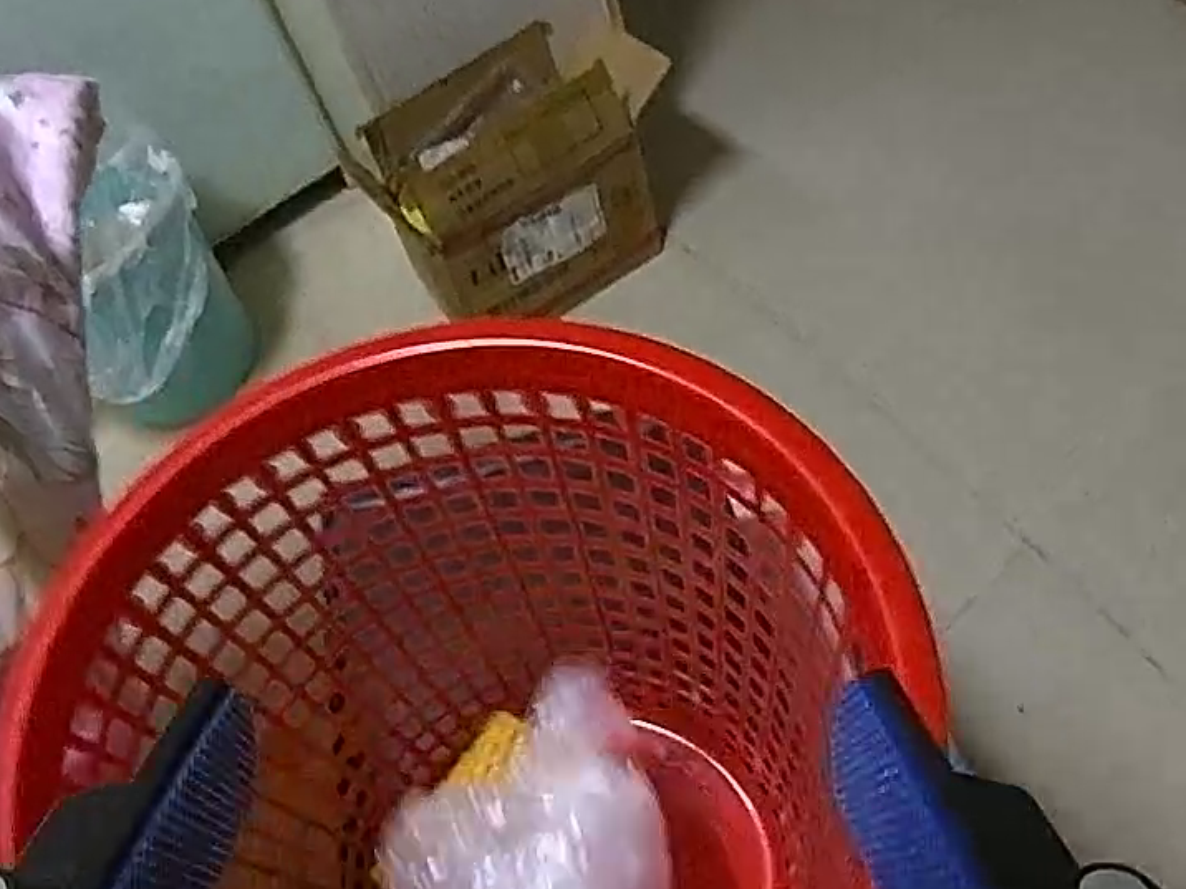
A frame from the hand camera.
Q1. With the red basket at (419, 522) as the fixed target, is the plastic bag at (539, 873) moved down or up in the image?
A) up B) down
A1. A

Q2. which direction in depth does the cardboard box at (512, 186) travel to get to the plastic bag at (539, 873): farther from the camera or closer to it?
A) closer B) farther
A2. A

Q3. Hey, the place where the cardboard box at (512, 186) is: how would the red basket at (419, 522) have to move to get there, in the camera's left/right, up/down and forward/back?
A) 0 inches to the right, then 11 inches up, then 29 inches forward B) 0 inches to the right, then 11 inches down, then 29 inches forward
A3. A

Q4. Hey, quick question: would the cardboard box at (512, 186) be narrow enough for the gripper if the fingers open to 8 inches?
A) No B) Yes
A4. A

